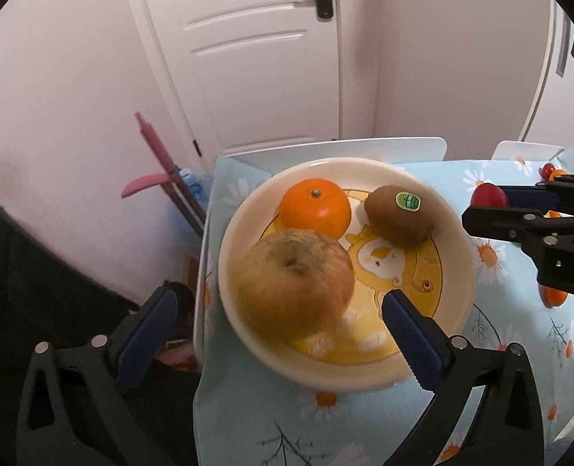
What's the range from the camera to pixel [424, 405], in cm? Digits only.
12.6
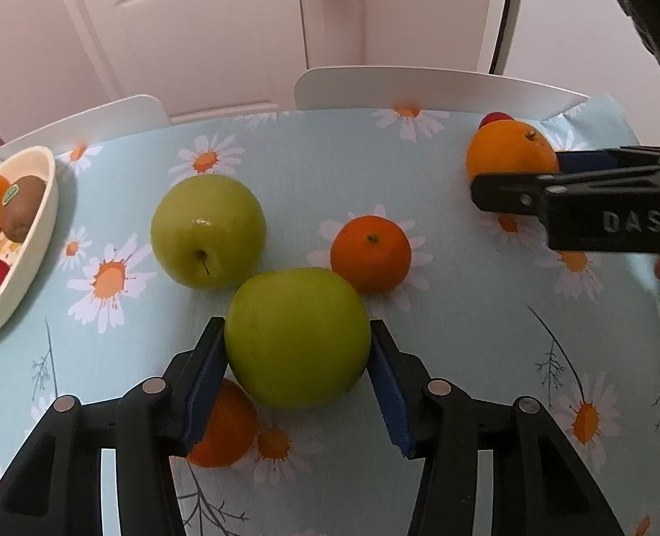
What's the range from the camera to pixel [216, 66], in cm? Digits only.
91.7
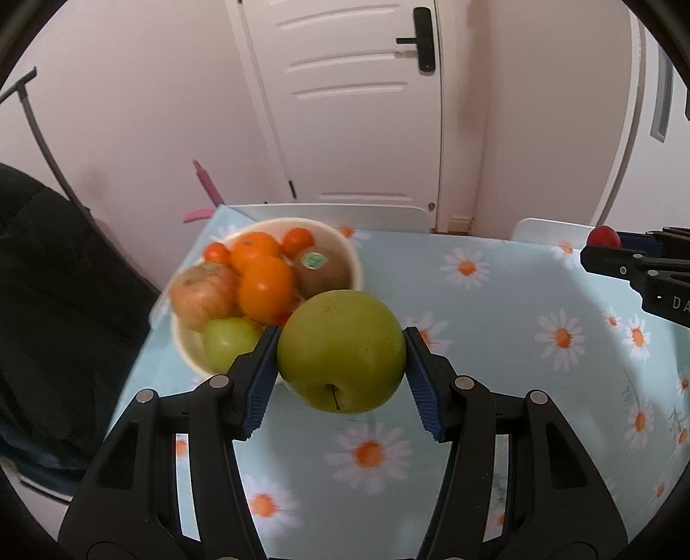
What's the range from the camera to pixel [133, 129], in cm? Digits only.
49.1
